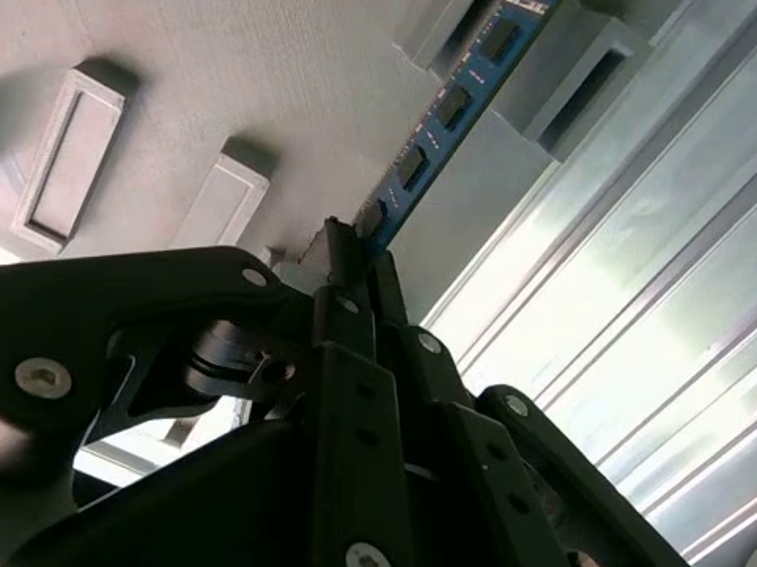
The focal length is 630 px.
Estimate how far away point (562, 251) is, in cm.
21.4
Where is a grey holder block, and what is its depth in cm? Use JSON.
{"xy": [93, 96], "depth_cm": 17.7}
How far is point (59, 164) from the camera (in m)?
0.19
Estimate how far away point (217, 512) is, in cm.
7.3
